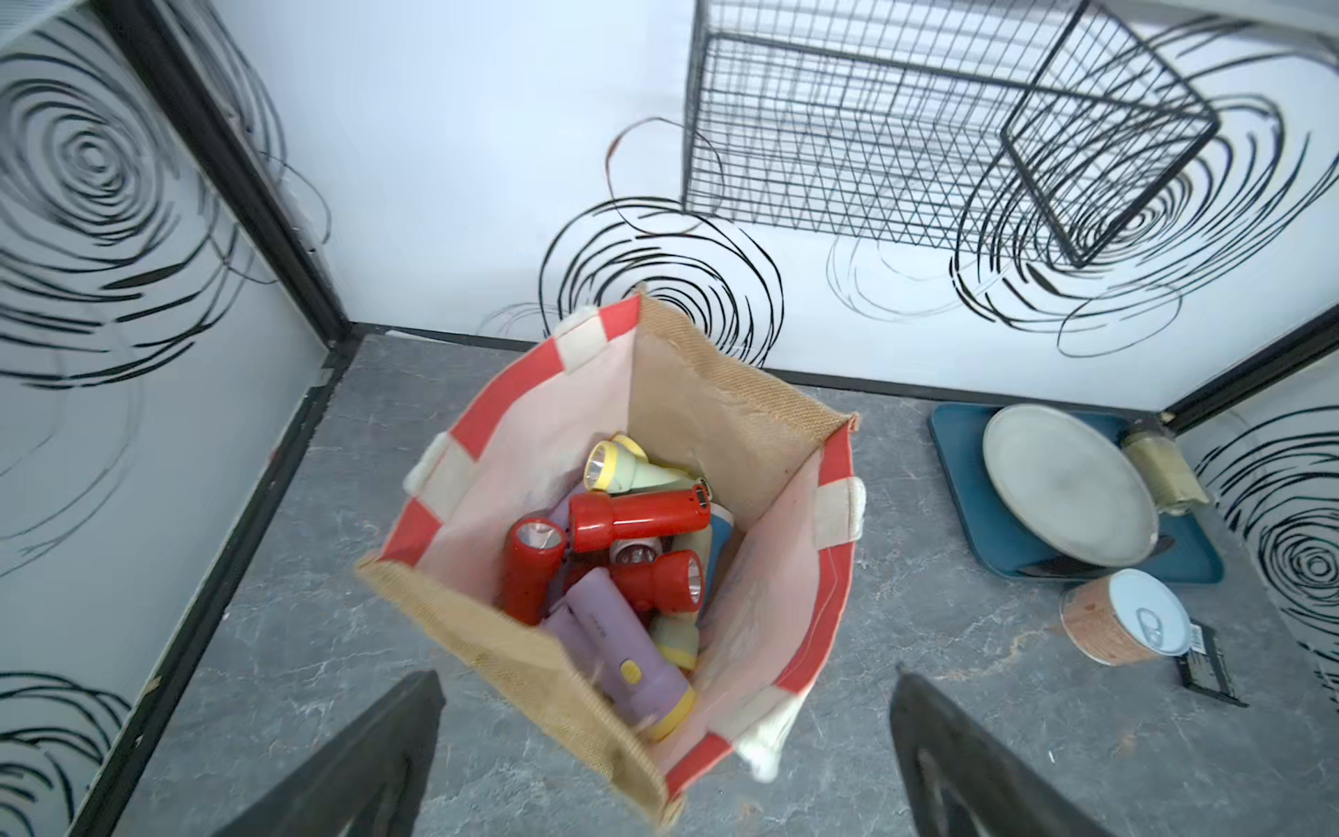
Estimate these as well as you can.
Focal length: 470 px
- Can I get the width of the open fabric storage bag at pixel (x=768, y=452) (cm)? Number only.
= 23.8
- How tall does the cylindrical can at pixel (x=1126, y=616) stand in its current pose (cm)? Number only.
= 6.2
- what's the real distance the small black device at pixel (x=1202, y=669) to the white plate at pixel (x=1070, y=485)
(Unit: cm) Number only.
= 19.8
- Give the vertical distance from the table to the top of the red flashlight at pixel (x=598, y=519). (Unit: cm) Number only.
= 11.9
